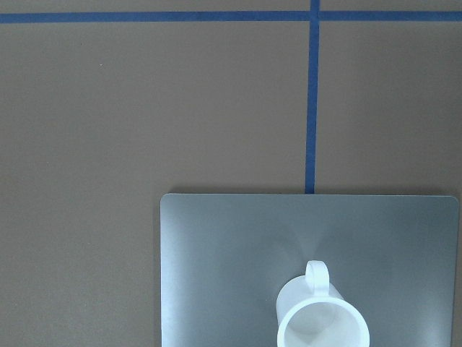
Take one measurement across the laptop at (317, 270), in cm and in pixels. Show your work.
True size ≈ 30.7 cm
Opposite edges: (160, 270), (455, 270)
Apparent size = 455 − 160 = 295 px
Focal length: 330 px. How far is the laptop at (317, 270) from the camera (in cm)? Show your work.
Distance from the camera = focal length × true size ÷ apparent size = 330 × 30.7 ÷ 295 = 34.3 cm
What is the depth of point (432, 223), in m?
0.342
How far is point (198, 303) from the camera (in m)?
0.357
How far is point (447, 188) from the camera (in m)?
0.348
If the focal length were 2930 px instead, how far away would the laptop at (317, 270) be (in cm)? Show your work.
Distance from the camera = focal length × true size ÷ apparent size = 2930 × 30.7 ÷ 295 = 304.9 cm
